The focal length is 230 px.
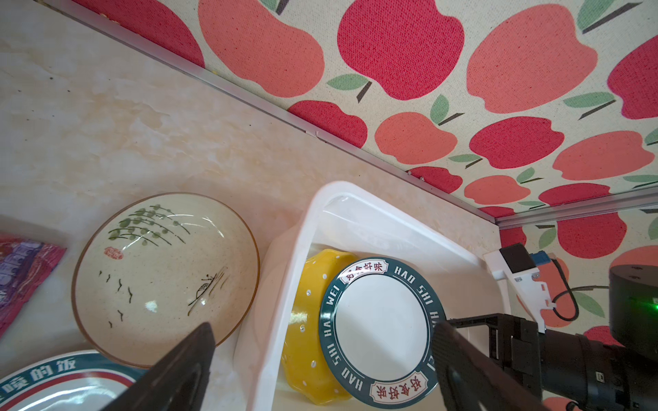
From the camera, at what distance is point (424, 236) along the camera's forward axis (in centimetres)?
27.3

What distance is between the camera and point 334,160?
1.513ft

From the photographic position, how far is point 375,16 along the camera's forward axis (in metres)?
0.30

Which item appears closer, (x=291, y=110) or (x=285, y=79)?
(x=285, y=79)

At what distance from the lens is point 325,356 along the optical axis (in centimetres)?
27.3

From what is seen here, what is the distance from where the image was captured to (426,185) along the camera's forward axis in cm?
63.5

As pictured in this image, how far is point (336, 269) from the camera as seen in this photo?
32.1cm

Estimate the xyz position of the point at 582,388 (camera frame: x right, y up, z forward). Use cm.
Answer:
(22.1, -15.0, 19.7)

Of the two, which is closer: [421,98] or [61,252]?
[61,252]

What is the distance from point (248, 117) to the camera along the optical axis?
0.39 m

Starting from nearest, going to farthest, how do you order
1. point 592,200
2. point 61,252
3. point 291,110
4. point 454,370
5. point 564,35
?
point 454,370, point 61,252, point 564,35, point 291,110, point 592,200

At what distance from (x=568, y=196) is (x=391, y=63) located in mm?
660

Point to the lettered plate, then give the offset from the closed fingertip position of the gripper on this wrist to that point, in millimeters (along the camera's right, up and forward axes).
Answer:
(380, 327), offset (71, -100, 197)

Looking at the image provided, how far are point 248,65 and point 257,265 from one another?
0.30m

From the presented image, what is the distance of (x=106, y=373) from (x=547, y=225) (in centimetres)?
101.8

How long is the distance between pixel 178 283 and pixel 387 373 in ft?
0.88

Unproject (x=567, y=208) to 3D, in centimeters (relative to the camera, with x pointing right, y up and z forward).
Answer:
(69.7, -1.9, 65.9)

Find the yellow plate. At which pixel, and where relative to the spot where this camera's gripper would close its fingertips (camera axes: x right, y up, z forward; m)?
(302, 320), offset (-0.028, -0.093, 0.201)

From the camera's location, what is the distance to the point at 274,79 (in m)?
0.40

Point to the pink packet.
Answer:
[21, 274]
